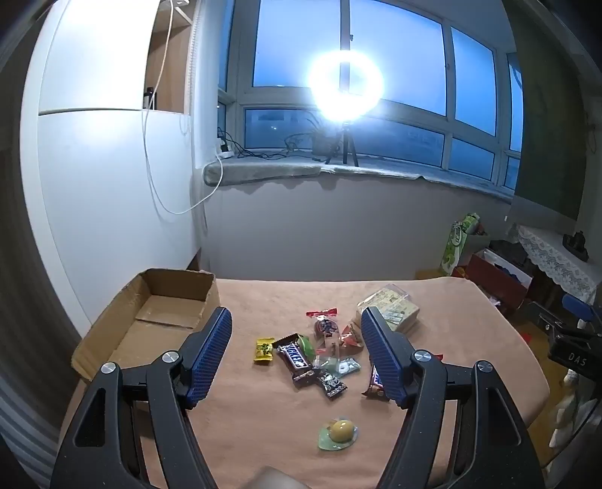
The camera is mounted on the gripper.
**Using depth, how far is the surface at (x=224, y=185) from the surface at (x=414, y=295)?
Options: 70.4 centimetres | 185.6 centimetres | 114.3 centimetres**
70.4 centimetres

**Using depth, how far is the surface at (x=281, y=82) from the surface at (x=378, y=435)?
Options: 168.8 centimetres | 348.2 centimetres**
168.8 centimetres

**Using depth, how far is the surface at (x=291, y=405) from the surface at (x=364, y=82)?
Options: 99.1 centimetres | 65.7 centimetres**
99.1 centimetres

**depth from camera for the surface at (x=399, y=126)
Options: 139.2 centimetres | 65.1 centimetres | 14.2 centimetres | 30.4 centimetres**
139.2 centimetres

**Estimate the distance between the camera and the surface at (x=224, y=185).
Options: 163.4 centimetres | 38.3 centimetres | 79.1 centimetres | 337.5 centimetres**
79.1 centimetres

